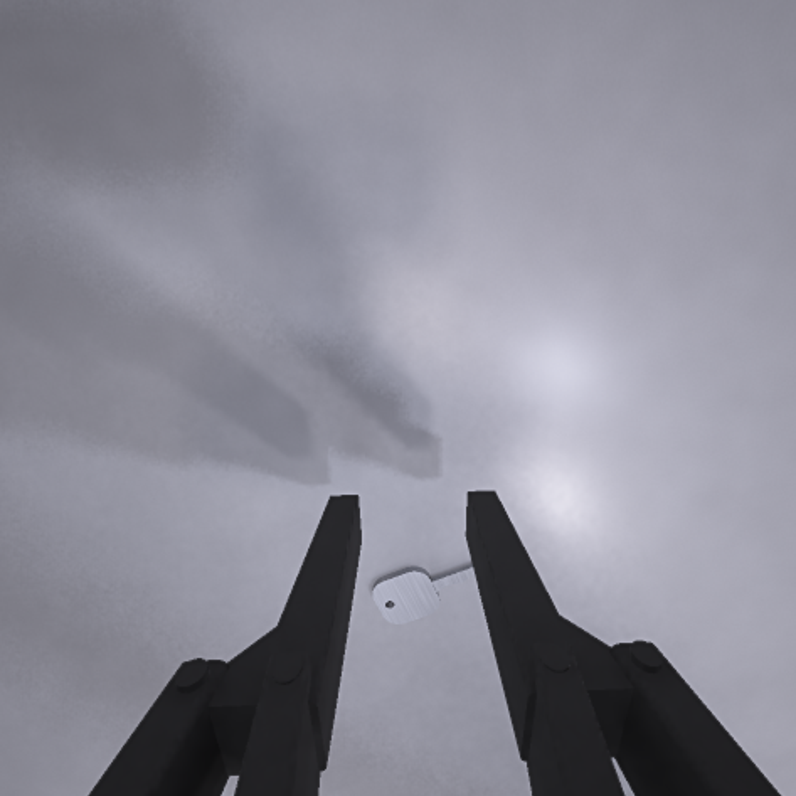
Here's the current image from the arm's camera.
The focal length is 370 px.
Relative to the end effector, the spot at pixel column 475, row 774 falls on the right.
The horizontal and vertical correction to target the spot at pixel column 290, row 461 is 44 mm left and 7 mm up.
The remaining forward travel before the fingers are even with the spot at pixel column 475, row 774 is 29 mm.
The straight-line distance between the gripper tips and the key is 59 mm.
